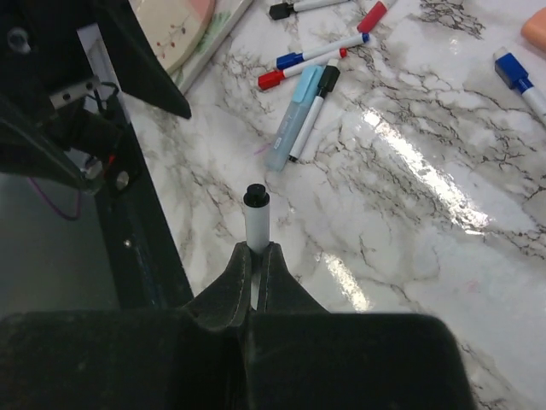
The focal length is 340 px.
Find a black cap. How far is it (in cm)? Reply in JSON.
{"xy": [257, 198], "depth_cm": 12.4}
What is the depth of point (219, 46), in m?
0.462
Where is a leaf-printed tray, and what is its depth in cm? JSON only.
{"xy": [228, 12], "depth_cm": 45.8}
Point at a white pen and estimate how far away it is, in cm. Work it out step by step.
Location: (328, 79)
Edge pixels: (293, 161), (336, 60)
Apparent span = sqrt((336 - 293)**2 + (161 - 60)**2) = 110 px
Real span ~ 11.4 cm
Depth = focal length * real span / apparent span = 340 * 11.4 / 110 = 35.2 cm
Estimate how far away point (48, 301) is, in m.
0.561
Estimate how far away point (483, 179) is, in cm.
25.2
